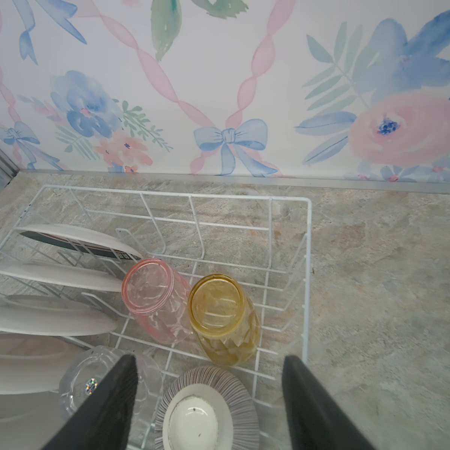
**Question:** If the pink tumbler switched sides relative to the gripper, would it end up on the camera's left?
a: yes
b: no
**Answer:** b

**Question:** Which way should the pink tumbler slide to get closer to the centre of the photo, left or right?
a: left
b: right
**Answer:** b

